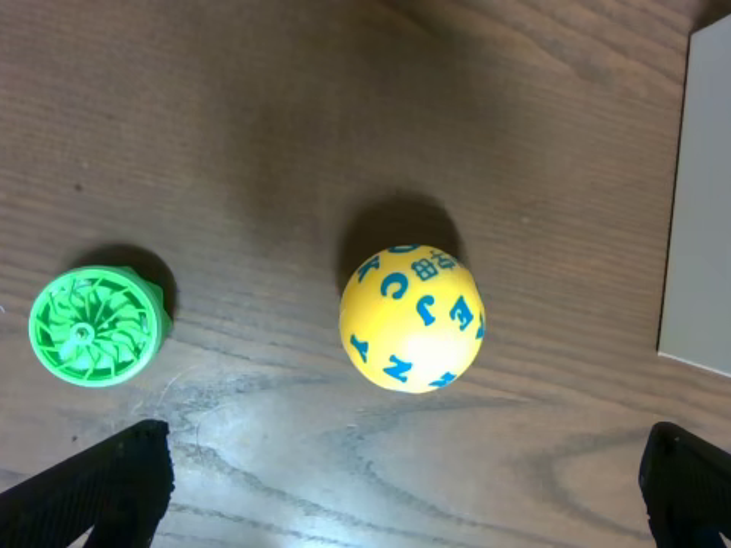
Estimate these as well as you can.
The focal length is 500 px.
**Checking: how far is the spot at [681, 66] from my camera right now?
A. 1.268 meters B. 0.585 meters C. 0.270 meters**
C

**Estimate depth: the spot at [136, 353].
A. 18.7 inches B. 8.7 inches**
B

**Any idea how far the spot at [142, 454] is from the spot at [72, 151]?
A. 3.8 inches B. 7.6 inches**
B

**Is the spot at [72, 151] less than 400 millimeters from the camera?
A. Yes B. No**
A

